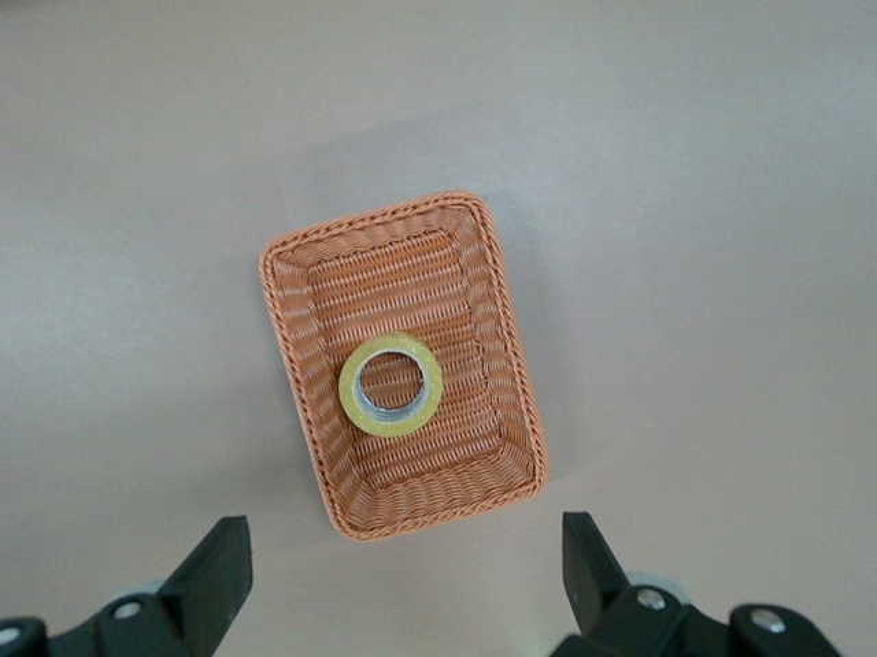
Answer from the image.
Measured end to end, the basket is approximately 33.9cm.
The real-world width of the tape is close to 11.2cm.
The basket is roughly 24.2cm across.
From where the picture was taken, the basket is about 59.7cm away.
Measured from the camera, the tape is 59.0cm away.
